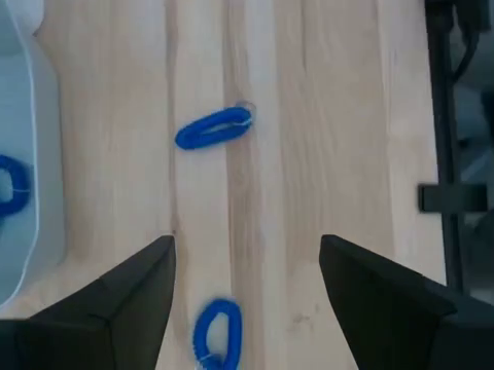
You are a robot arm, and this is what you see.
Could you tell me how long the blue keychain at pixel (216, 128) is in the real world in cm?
6.6
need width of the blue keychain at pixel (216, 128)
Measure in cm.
2.3
